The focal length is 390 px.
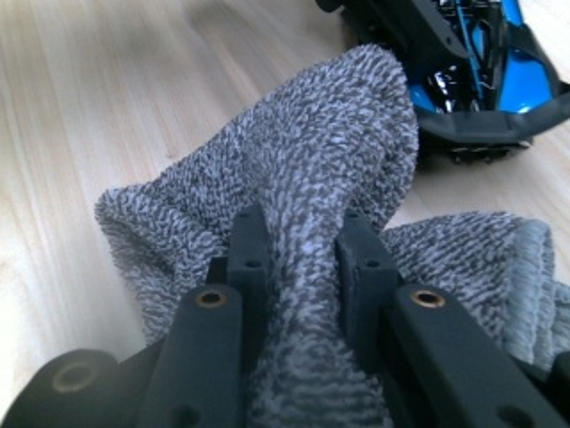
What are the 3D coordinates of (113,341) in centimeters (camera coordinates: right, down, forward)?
(-6.2, 4.6, 13.6)

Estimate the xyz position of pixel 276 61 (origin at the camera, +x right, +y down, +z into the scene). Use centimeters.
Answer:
(-0.4, -7.6, 19.3)

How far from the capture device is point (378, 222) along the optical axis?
10.2cm

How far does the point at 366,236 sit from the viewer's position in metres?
0.08

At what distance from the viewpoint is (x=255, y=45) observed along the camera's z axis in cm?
20.0

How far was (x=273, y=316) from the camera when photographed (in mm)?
73

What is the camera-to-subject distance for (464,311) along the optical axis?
6.6 cm

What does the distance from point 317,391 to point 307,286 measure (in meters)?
0.02

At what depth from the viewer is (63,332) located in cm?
13.8

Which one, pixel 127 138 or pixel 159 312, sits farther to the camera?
pixel 127 138

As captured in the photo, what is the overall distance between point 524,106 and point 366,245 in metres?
0.10

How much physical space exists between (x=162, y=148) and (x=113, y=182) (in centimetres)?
2.7

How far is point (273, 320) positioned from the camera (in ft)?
0.24

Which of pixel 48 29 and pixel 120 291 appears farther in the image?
pixel 48 29

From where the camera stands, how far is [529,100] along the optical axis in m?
0.14

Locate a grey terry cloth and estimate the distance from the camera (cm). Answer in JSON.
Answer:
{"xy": [312, 168], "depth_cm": 8.6}

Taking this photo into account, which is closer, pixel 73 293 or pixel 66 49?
pixel 73 293

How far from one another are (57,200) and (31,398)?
135 mm
